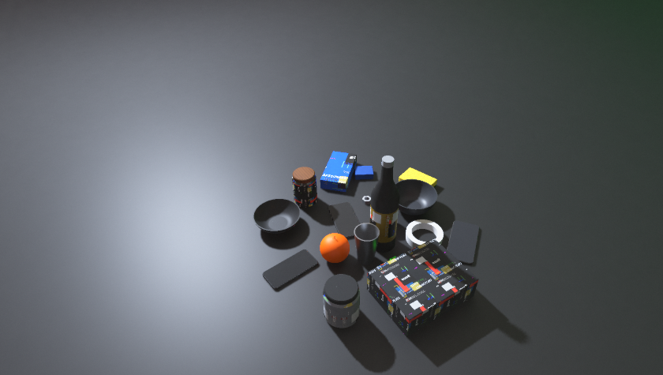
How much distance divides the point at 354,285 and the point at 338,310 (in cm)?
6.9

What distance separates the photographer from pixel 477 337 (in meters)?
1.051

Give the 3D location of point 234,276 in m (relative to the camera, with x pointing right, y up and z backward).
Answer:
(-0.266, -0.243, -1.209)

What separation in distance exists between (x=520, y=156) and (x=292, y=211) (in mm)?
856

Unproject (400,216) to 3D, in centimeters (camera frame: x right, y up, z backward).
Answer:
(21.4, -9.1, -137.5)

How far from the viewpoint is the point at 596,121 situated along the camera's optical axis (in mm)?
1770

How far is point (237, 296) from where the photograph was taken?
1.158 meters

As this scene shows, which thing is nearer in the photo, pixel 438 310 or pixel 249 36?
pixel 438 310

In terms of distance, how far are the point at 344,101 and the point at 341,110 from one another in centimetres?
8.3

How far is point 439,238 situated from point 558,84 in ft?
3.989

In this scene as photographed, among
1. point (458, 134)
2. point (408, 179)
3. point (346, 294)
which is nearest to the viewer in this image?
point (346, 294)

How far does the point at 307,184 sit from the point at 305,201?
0.068 metres

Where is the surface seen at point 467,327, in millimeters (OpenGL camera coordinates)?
(330, -338, -1073)

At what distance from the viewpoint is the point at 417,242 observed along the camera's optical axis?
49.49 inches

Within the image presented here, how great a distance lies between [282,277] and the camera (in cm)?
119.3

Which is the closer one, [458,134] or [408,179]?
[408,179]

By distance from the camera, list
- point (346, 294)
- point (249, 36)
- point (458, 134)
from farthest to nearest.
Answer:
point (249, 36)
point (458, 134)
point (346, 294)

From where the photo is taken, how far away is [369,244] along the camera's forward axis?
45.82 inches

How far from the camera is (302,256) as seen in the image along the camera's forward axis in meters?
1.247

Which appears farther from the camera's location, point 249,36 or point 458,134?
point 249,36

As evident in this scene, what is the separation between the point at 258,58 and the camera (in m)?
2.313

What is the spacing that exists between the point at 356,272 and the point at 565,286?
0.547 meters

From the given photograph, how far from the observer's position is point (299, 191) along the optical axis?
1372 mm
